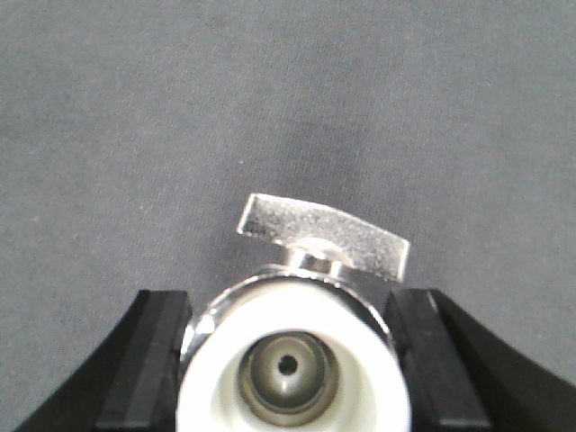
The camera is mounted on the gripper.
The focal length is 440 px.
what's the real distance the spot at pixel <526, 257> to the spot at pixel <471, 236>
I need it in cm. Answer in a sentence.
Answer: Measured in 3D, the distance from the spot at pixel <526, 257> to the spot at pixel <471, 236> is 4 cm.
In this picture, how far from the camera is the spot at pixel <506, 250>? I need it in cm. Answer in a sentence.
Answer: The distance between the lens and the spot at pixel <506, 250> is 30 cm.
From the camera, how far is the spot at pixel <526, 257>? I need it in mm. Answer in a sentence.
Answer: The distance from the camera to the spot at pixel <526, 257> is 301 mm.
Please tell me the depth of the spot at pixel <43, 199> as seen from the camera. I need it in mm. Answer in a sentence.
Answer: The spot at pixel <43, 199> lies at roughly 307 mm from the camera.
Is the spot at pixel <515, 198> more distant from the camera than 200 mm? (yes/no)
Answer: yes
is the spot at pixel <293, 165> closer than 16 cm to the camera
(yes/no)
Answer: no
